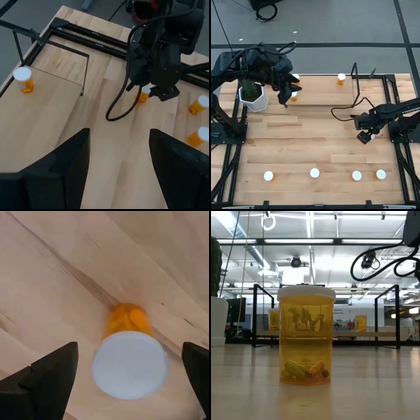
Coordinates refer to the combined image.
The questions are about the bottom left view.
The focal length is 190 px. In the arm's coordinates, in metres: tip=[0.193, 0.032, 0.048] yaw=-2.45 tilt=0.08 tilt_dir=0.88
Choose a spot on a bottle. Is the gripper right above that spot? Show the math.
Bottle: at (129, 360)
Where the gripper would land: (132, 348)
Error right in the picture: about -0.001 m
Error up in the picture: about -0.008 m
Picture right, in the arm's axes = (cos(yaw), sin(yaw)) = (cos(-2.45), sin(-2.45)) = (-0.770, -0.638)
Picture up, in the arm's axes = (-sin(yaw), cos(yaw)) = (0.638, -0.770)
Move = error right * picture right + error up * picture up = -0.001 * (-0.770, -0.638) + (-0.008) * (0.638, -0.770) = (-0.004, 0.007) m
New position = tip + move = (0.193, 0.032) + (-0.004, 0.007) = (0.189, 0.039) m
Distance to move = sqrt((-0.004)^2 + 0.007^2) = 0.008 m
Lined up (within 0.02 m)? 0.008 < 0.02, so yes
